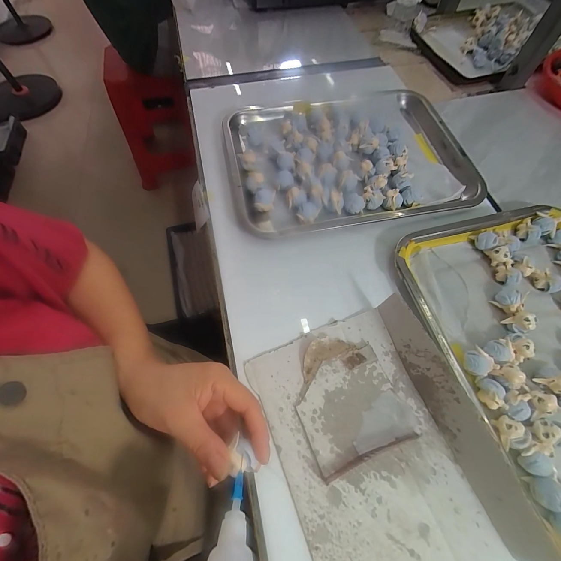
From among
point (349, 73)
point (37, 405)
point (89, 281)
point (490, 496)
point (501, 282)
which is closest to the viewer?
point (37, 405)

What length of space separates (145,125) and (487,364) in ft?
5.868

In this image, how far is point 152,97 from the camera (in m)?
1.296

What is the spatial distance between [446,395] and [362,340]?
9.1 centimetres

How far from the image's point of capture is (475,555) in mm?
232

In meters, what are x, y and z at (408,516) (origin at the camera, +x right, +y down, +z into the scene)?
(0.113, 0.208, 0.244)

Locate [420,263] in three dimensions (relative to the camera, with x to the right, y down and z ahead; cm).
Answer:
(18.1, -2.1, 35.8)

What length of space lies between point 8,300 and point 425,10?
91.8cm

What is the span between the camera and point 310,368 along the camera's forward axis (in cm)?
29.5

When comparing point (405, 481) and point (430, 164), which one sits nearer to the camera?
point (405, 481)

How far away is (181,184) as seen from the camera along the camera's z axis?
147.5 centimetres

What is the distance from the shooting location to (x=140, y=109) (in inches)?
55.60

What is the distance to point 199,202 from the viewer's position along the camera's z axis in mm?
404

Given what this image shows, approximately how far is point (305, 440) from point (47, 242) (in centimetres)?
30.4

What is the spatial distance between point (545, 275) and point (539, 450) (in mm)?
197

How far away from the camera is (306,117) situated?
0.442m

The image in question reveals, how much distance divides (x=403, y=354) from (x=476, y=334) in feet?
0.312

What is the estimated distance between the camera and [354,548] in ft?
0.767

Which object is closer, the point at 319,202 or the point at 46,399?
the point at 46,399

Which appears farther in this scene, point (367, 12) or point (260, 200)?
point (367, 12)

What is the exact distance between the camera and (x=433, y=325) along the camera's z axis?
0.301 meters

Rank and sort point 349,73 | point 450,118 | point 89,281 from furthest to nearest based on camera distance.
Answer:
1. point 349,73
2. point 450,118
3. point 89,281

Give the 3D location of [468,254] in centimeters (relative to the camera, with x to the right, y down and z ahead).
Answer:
(24.9, -3.5, 36.7)
